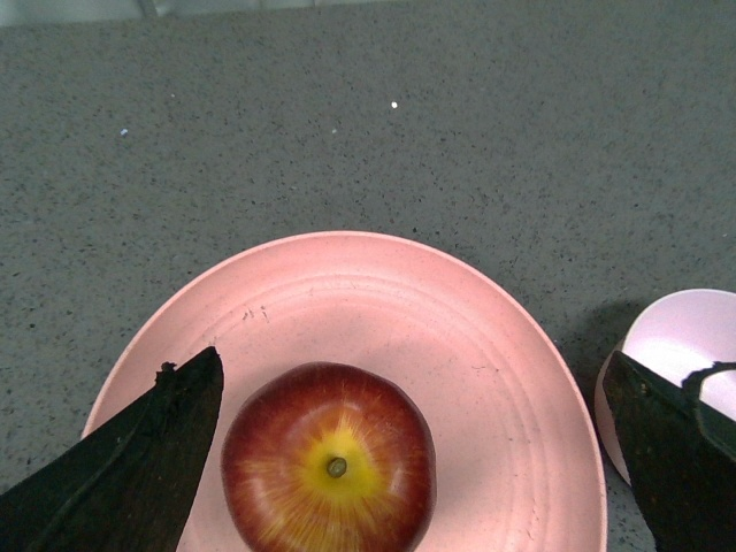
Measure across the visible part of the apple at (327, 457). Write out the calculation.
Real size ≈ 7.2 cm
Opposite edges: (222, 457), (434, 457)
Size in pixels = 434 - 222 = 212 px
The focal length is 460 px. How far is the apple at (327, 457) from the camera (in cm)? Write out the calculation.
Depth = focal length · real size / size in pixels = 460 · 7.2 / 212 = 15.6 cm
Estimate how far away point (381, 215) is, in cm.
28.8
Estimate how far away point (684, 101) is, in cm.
37.2
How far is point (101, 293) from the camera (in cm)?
24.8
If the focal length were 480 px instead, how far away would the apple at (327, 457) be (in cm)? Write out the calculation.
Depth = focal length · real size / size in pixels = 480 · 7.2 / 212 = 16.3 cm
